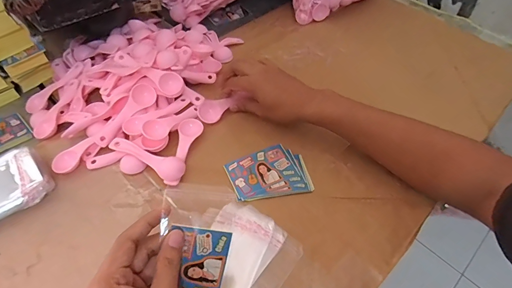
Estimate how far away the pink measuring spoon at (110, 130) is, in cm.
47.1
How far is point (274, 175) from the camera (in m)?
0.441
